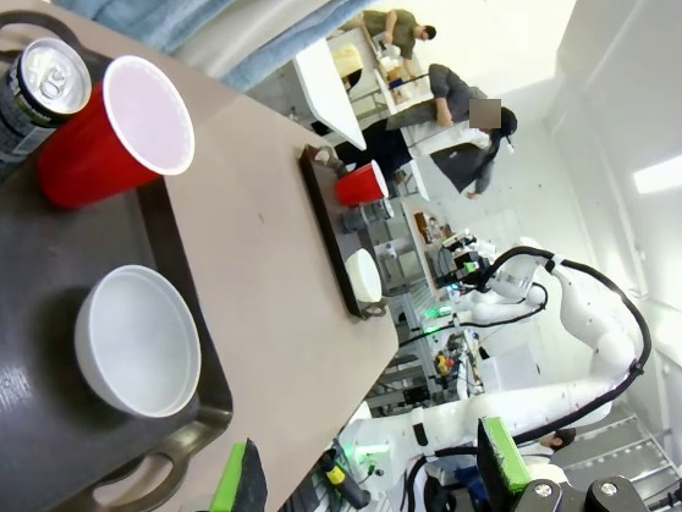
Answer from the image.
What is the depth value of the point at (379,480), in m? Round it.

0.99 m

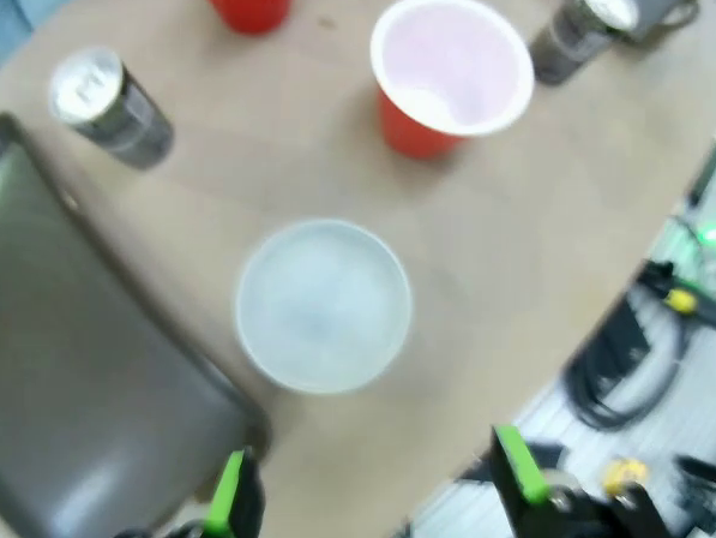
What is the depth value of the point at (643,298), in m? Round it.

0.50 m

